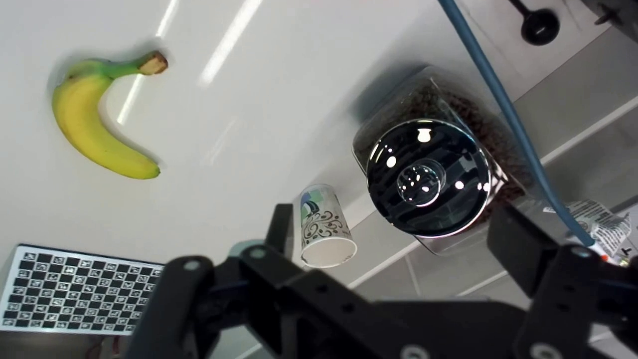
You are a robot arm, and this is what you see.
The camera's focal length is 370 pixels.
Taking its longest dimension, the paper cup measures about 5.1 inches.
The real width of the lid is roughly 4.9 inches.
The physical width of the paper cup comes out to 2.8 inches.
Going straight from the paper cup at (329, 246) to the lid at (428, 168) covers 10.3 inches.
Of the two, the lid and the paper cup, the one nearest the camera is the lid.
